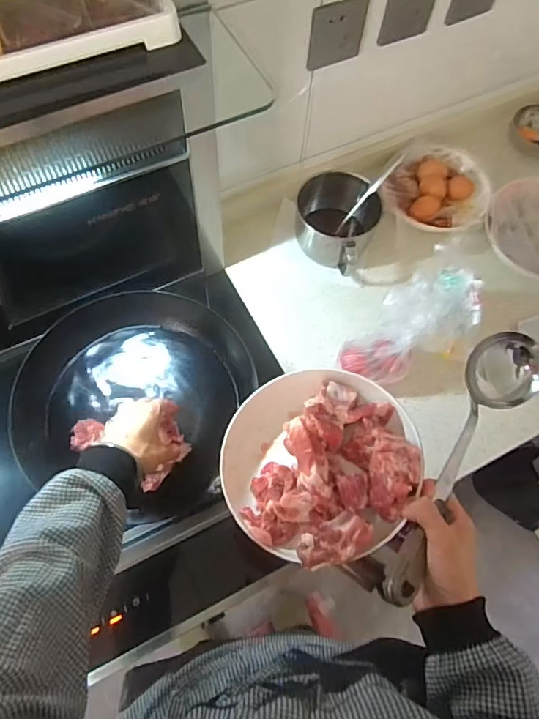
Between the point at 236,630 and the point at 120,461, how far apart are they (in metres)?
1.048

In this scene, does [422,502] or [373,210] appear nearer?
[422,502]

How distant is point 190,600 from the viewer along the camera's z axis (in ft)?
3.765

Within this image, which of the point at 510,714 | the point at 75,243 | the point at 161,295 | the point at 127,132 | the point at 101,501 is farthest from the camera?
the point at 75,243

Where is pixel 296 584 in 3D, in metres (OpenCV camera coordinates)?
(0.074, 0.635, 1.430)

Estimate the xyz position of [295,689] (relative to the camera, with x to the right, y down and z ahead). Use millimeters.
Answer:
(21, 266, 410)

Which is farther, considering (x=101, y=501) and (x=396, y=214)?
(x=396, y=214)

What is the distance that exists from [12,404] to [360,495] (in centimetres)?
46.9

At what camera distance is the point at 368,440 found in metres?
0.513

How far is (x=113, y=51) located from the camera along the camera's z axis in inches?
17.82

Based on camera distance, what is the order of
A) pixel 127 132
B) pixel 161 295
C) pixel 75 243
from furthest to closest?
pixel 75 243, pixel 161 295, pixel 127 132

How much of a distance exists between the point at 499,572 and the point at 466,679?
135.9 centimetres

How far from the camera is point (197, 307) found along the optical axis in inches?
28.36

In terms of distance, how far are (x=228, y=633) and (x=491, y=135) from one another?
134.7 cm

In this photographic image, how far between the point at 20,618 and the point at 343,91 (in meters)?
0.867

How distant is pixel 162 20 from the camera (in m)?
0.442

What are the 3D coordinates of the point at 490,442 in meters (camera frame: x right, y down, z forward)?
(0.342, 0.129, 0.796)

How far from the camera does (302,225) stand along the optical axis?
868 millimetres

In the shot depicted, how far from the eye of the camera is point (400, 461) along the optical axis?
47.8 cm

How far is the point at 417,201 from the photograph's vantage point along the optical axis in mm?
948

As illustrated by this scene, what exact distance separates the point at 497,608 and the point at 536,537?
1.064 ft

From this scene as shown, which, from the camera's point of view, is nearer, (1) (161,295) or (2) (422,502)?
(2) (422,502)

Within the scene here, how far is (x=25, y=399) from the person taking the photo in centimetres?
67.2
